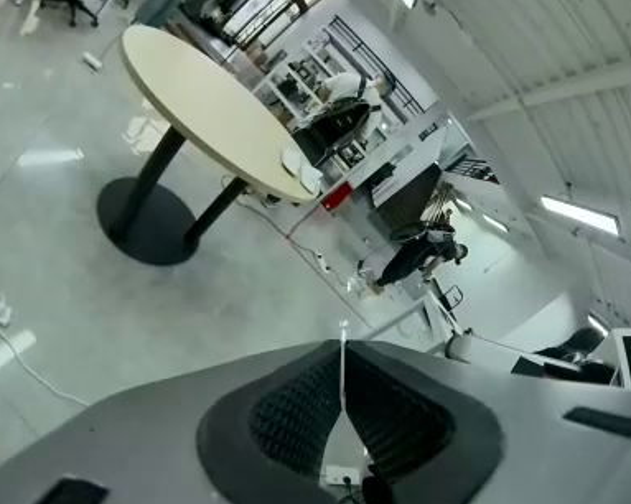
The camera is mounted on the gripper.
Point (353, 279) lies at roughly 9.6 feet from the camera.
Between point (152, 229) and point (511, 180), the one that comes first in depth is point (152, 229).
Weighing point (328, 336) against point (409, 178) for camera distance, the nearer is point (328, 336).
